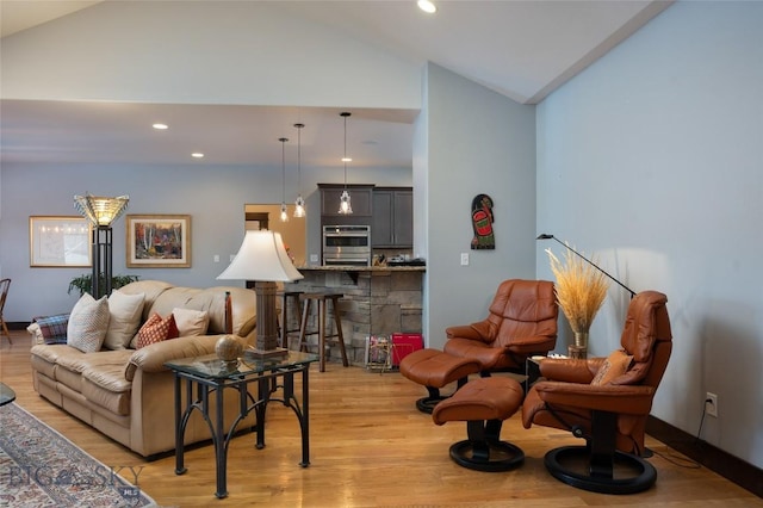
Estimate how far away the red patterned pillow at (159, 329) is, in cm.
388.1
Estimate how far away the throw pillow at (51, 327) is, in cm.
440.2
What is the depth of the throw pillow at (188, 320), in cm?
388.5
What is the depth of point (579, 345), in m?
3.656
